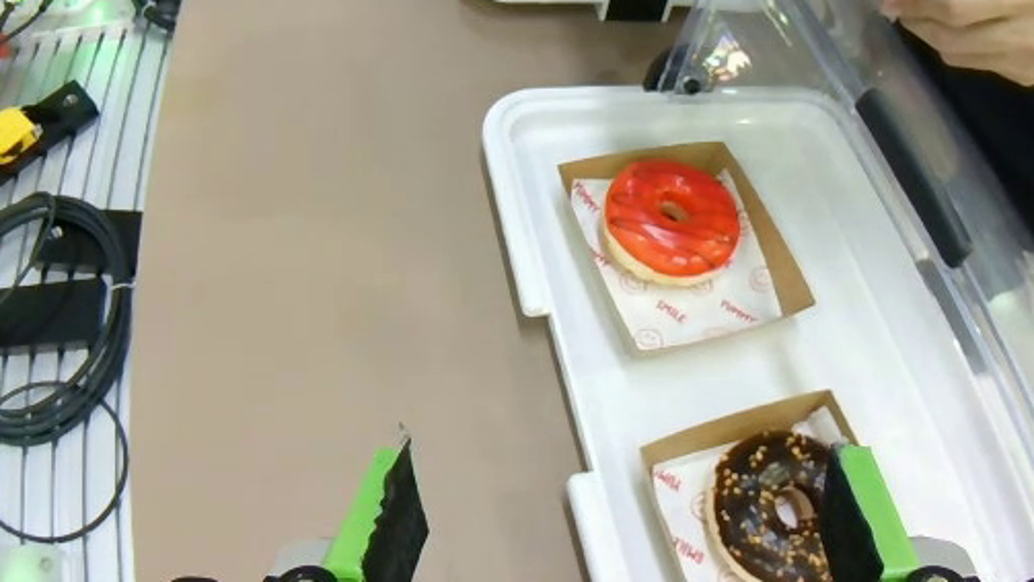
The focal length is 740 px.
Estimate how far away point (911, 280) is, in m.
0.521
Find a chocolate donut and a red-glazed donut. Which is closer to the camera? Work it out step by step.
Chocolate donut: pixel (776, 467), depth ≈ 39.2 cm
Red-glazed donut: pixel (671, 214), depth ≈ 47.6 cm
Comparison: 39.2 < 47.6
Closer to the camera: chocolate donut
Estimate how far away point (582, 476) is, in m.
0.376
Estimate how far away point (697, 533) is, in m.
0.385
